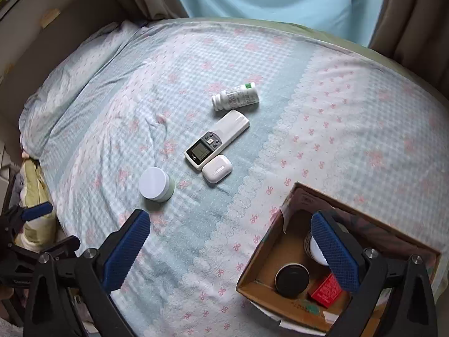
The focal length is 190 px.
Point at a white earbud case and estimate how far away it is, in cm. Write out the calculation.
Position in the image: (216, 173)
Edge pixels: (204, 179), (229, 160)
Apparent size = sqrt((229 - 204)^2 + (179 - 160)^2) = 31 px
Actual size ≈ 6.3 cm
Distance from the camera = focal length * actual size / apparent size = 190 * 6.3 / 31 = 38.6 cm
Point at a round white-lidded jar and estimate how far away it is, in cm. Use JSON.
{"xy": [156, 183], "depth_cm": 37.3}
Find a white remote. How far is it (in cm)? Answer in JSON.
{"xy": [217, 139], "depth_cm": 41.1}
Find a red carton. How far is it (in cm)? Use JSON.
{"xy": [326, 290], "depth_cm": 22.1}
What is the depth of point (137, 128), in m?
0.505
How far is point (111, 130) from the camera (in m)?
0.531
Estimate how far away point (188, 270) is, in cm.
31.9
